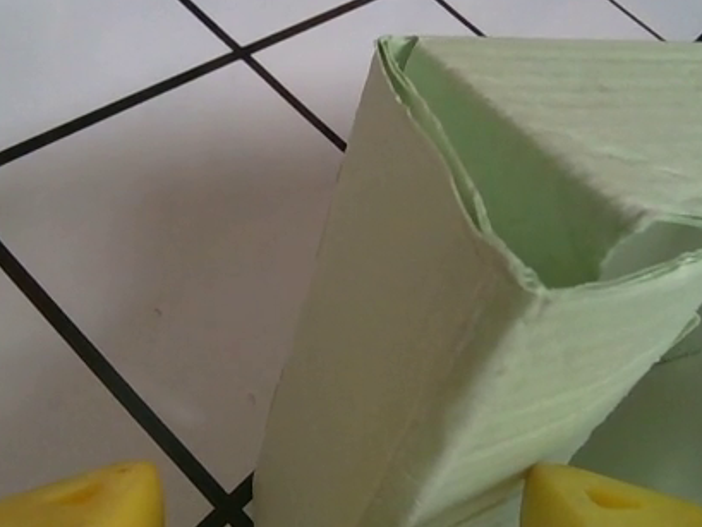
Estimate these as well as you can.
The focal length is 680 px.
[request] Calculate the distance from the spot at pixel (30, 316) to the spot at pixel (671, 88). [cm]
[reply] It's about 13.1 cm.
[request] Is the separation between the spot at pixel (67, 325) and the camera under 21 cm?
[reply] Yes
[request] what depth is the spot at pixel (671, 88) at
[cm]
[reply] Close to 9.4 cm.
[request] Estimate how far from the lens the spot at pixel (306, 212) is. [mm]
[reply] It's roughly 190 mm from the lens.
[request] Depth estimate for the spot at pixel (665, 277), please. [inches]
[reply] Roughly 2.8 in.
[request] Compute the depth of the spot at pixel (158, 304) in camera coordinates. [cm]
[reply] It's roughly 15.9 cm from the lens.
